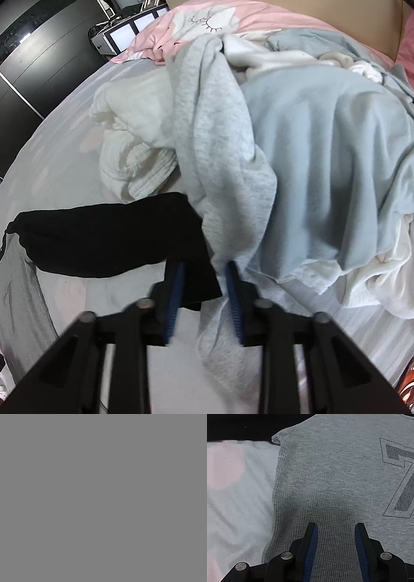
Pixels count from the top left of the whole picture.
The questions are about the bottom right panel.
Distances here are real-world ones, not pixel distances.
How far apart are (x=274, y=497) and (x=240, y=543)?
0.06m

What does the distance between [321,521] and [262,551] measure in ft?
0.23

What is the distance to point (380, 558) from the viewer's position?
0.233 feet

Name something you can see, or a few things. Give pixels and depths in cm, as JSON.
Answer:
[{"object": "grey shirt", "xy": [335, 472], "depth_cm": 17.9}, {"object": "polka-dot bed sheet", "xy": [210, 492], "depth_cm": 14.4}]

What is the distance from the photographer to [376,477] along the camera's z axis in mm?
182

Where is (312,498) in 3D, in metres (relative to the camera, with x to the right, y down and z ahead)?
(0.003, 0.001, 0.169)

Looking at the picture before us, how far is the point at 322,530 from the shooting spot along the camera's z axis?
0.522 ft

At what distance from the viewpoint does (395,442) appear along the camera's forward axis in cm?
20.3

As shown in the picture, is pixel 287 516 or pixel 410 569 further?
pixel 287 516

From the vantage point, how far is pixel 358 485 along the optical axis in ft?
0.58

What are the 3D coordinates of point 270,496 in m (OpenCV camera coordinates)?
(-0.041, -0.002, 0.159)

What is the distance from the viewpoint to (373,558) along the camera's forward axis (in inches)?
2.92

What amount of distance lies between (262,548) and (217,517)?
0.184 ft

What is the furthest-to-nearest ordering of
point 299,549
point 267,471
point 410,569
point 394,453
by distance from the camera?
point 394,453 → point 267,471 → point 299,549 → point 410,569

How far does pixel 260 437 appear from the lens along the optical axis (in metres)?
0.18

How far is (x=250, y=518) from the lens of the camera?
0.485 ft

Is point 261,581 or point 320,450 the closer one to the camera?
point 261,581

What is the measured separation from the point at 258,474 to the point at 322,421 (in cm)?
11.6
